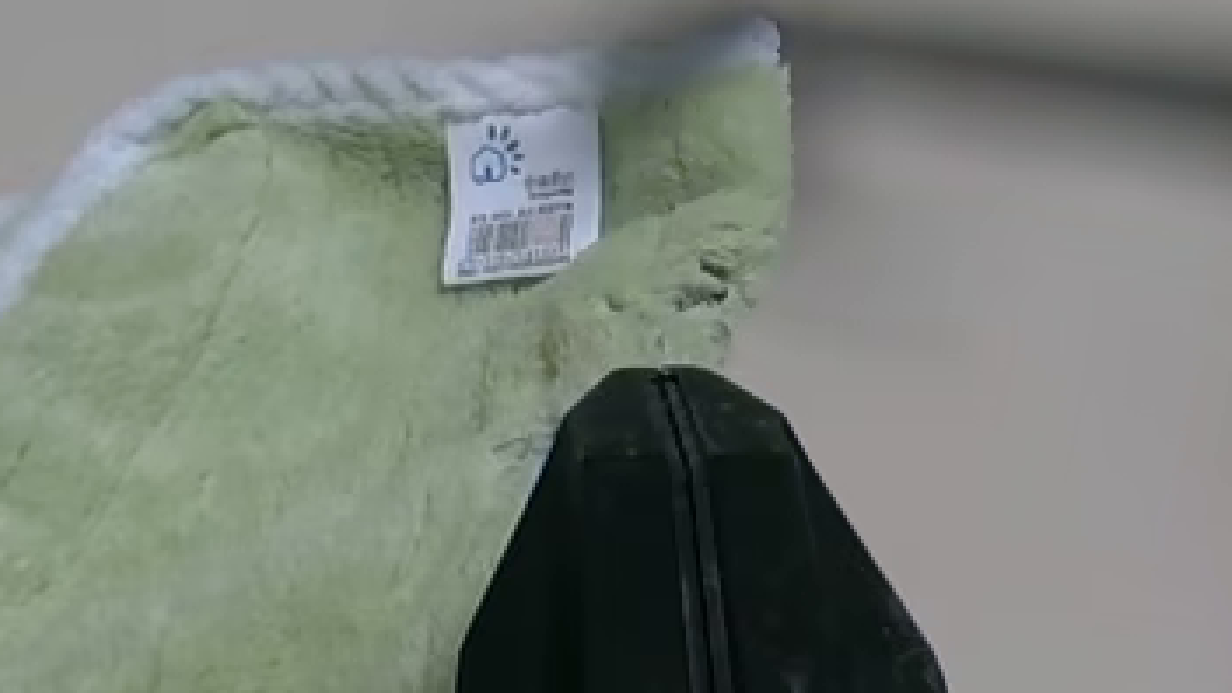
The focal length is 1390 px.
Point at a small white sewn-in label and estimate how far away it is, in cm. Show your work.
Location: (523, 173)
Edges: (521, 117), (521, 278)
Size in the image = 278 - 117 = 161 px
Physical size: about 2.8 cm
Depth = focal length * physical size / size in the image = 1390 * 2.8 / 161 = 24.2 cm
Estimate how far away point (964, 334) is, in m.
0.311
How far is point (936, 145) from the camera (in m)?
0.376
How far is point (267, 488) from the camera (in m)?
0.206
